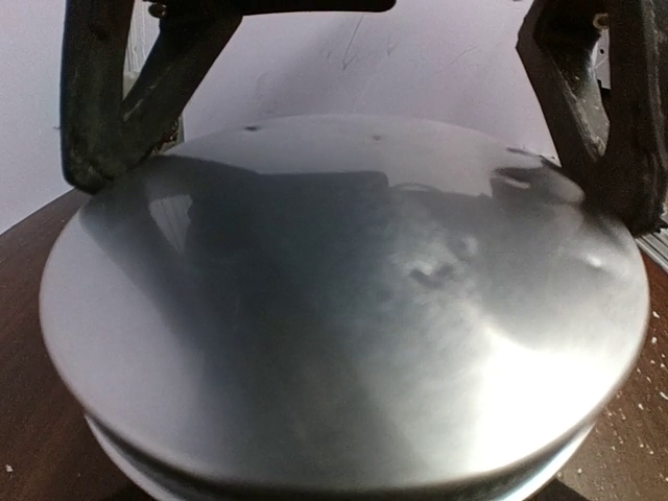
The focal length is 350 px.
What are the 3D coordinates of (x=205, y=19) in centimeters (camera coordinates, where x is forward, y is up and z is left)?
(7.6, 6.7, 3.8)

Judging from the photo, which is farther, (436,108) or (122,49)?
(436,108)

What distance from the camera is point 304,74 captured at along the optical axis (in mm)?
524

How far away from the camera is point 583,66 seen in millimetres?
66

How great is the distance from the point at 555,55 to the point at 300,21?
54.8 cm

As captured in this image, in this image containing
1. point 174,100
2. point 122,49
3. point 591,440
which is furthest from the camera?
point 591,440

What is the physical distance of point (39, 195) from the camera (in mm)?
362

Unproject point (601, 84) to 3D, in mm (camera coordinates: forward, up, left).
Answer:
(288, 200, -293)

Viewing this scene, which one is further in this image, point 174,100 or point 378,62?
point 378,62

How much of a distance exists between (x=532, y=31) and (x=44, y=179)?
567 millimetres

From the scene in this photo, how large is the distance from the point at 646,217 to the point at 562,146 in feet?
0.09

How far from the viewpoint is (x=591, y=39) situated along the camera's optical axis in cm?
6.3

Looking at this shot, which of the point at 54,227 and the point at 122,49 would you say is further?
the point at 54,227

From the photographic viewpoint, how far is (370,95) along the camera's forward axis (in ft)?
1.76

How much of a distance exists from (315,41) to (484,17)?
283mm

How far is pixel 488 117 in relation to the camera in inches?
21.07

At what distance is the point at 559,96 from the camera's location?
6.2 cm

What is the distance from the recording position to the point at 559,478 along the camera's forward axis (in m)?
0.10

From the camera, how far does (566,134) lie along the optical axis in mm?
60

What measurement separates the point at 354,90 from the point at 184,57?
52.0 centimetres

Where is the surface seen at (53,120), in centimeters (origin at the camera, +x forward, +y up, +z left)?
(37.2, 20.9, 43.0)

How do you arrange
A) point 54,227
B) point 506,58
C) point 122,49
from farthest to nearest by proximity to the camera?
point 506,58, point 54,227, point 122,49

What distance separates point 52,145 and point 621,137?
600 millimetres
